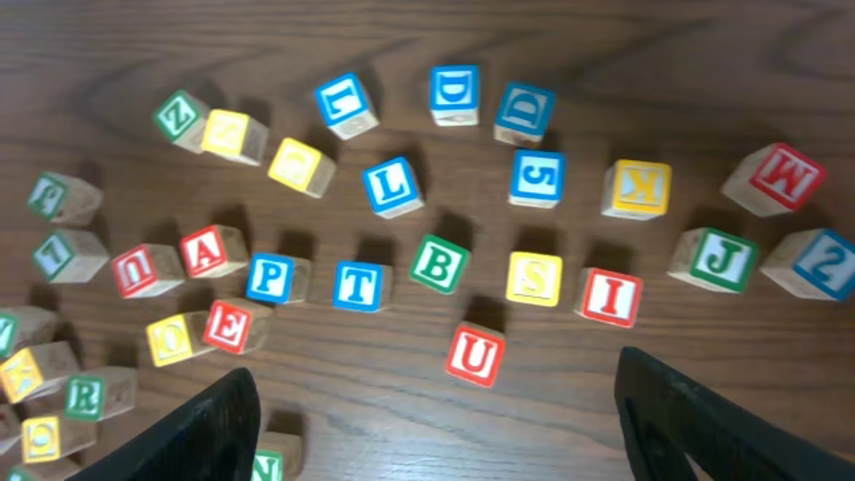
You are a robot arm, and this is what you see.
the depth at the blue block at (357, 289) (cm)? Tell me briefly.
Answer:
The camera is separated from the blue block at (357, 289) by 28.0 centimeters.
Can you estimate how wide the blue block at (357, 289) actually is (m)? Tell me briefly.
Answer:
In reality, the blue block at (357, 289) is 0.032 meters wide.
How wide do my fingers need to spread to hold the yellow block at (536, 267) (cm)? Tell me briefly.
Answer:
From the image, the width of the yellow block at (536, 267) is estimated at 3.1 centimeters.
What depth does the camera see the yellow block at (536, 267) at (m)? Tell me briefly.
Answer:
The yellow block at (536, 267) sits 0.262 meters from the camera.
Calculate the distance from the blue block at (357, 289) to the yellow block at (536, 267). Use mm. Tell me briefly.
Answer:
Straight-line distance, the blue block at (357, 289) to the yellow block at (536, 267): 113 millimeters.
